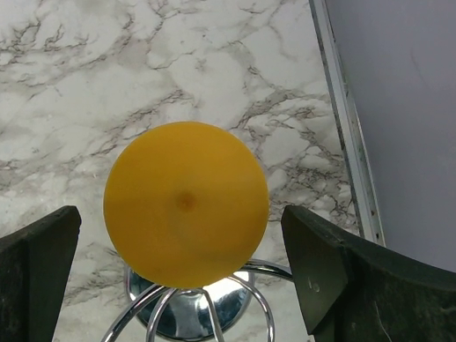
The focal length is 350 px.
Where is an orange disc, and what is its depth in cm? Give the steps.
Pixel: (186, 207)
Opposite edges: (186, 122), (186, 287)
Apparent size = 287 - 122 = 165 px
True size ≈ 7.4 cm
Distance = focal length × true size / apparent size = 350 × 7.4 / 165 = 15.7 cm
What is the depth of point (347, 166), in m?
0.420
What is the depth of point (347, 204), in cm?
41.1
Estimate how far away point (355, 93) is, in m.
0.446
